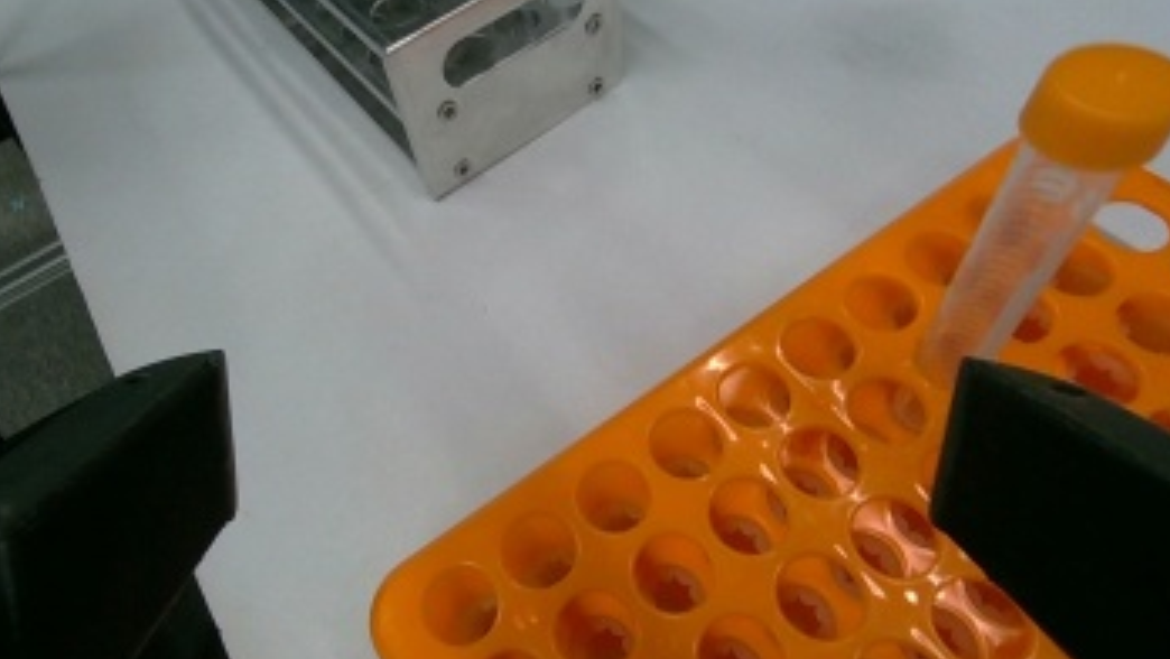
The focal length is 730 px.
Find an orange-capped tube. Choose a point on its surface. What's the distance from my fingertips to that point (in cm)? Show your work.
Where the fingertips would meet: at (565, 362), depth ~ 11.2 cm
Orange-capped tube: at (1114, 92), depth ~ 11.6 cm
Forward = object depth - fingertip depth = 11.6 - 11.2 = 0.4 cm
Right of the fingertips ~ 8.8 cm
Down from the fingertips ~ -4.3 cm
Total distance = sqrt(forward**2 + right**2 + down**2) = sqrt(0.4**2 + 8.8**2 + (-4.3)**2) = 9.8 cm
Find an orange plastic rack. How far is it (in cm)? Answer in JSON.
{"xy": [707, 576], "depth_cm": 16.7}
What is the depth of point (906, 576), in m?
0.16
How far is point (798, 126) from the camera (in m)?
0.29
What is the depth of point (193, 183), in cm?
33.6
